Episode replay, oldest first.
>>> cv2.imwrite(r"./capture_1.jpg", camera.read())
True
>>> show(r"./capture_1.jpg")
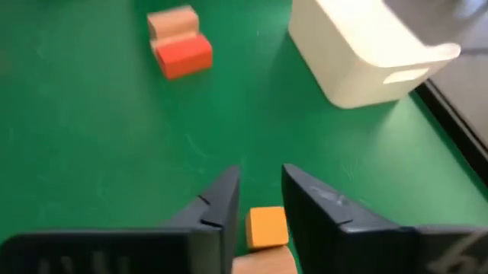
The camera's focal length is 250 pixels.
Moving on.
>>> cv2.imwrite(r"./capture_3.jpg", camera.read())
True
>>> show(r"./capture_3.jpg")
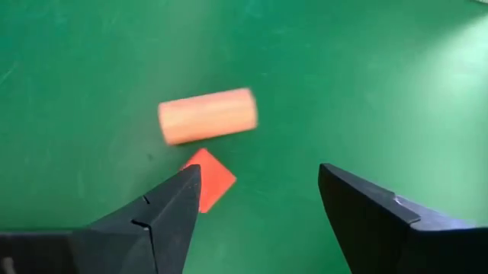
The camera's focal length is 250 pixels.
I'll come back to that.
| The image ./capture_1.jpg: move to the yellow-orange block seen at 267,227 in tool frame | 0.4 inches to the right, 3.3 inches down, 2.6 inches forward. |
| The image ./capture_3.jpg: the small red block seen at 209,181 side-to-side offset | 1.3 inches to the left. |
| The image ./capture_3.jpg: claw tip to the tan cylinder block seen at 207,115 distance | 2.9 inches. |
